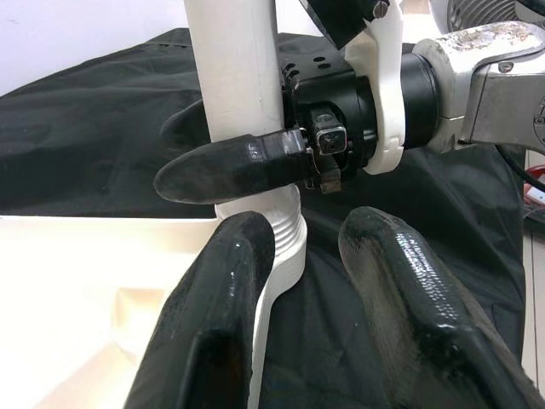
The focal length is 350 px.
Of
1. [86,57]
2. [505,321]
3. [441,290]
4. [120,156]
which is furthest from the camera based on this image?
[86,57]

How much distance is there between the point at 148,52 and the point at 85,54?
0.325ft

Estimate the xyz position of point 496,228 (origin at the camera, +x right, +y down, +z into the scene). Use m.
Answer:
(0.166, 0.019, 0.262)

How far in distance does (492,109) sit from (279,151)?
102mm

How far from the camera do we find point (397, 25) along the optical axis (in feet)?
0.424

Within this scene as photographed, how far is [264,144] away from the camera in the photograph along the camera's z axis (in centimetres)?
14.7

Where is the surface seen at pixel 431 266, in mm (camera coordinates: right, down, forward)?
(29, 12, 65)

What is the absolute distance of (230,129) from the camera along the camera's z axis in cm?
16.1

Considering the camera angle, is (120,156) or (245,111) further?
(120,156)

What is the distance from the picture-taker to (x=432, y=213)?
0.885 ft

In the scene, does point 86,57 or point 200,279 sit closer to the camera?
point 200,279

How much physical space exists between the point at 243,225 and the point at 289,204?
117 millimetres

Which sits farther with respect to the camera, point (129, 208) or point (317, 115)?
point (129, 208)

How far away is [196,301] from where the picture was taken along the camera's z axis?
6.2 cm

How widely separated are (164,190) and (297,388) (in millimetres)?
126

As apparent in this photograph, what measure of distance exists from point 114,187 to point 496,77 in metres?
0.297

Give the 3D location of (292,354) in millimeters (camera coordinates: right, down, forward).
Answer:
(9, 87, 201)

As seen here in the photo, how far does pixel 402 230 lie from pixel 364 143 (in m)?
0.087

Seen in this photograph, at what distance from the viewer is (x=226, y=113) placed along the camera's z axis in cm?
15.9

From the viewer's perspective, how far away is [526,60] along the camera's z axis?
153 millimetres

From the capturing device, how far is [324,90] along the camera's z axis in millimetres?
152

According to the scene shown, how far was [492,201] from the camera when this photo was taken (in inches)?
11.04

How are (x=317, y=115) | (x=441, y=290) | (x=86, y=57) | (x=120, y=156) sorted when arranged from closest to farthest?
(x=441, y=290) → (x=317, y=115) → (x=120, y=156) → (x=86, y=57)
